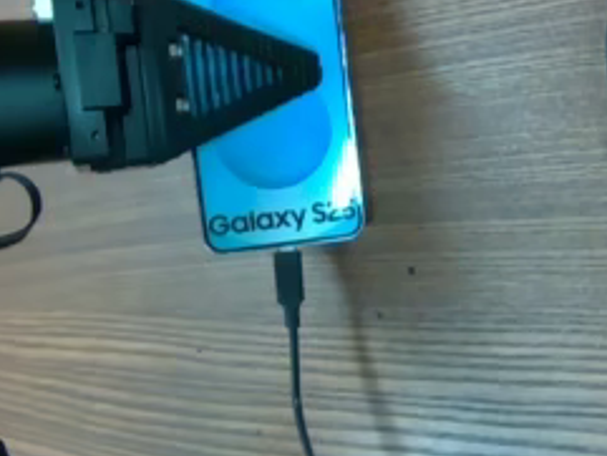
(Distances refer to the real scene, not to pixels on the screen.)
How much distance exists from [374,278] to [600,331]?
10.4cm

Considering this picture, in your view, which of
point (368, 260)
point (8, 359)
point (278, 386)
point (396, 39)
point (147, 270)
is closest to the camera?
point (396, 39)

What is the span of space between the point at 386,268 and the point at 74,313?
224mm

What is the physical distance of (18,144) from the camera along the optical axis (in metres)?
0.315

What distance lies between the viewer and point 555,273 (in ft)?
1.026

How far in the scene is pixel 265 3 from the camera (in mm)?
345

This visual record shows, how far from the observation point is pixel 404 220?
1.154 feet

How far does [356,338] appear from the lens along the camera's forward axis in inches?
14.87

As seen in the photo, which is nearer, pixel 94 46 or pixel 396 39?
pixel 94 46

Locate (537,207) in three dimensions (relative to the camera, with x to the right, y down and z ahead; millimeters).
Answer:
(93, -8, 313)

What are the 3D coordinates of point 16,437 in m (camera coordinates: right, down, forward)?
(-0.182, 0.134, 0.560)

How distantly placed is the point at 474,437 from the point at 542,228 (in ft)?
0.320

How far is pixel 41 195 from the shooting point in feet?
1.662

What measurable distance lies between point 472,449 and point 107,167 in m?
0.190

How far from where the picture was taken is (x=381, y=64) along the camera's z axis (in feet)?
1.140

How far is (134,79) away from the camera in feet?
1.022

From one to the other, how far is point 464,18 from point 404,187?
7.6cm

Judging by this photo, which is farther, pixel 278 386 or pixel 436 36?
pixel 278 386

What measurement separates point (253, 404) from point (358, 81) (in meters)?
0.174

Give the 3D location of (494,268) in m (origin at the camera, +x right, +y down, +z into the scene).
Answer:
(0.079, 0.016, 0.329)

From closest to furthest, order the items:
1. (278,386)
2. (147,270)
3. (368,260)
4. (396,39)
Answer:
(396,39)
(368,260)
(278,386)
(147,270)

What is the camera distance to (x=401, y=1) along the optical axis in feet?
1.105
